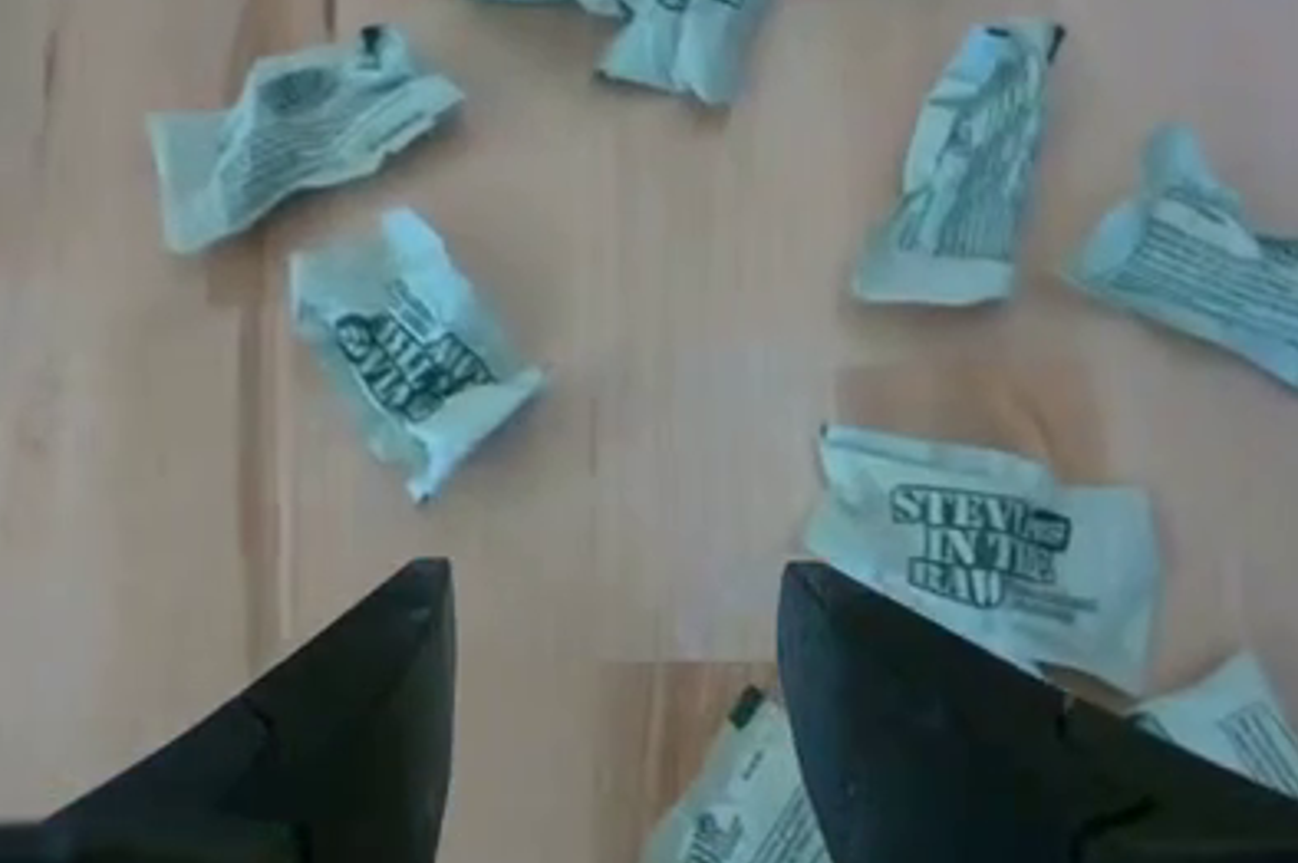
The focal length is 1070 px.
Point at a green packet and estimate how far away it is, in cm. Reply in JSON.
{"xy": [400, 331], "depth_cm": 18.2}
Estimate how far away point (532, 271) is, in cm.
18.8
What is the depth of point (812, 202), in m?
0.185
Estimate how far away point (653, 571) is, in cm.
17.6
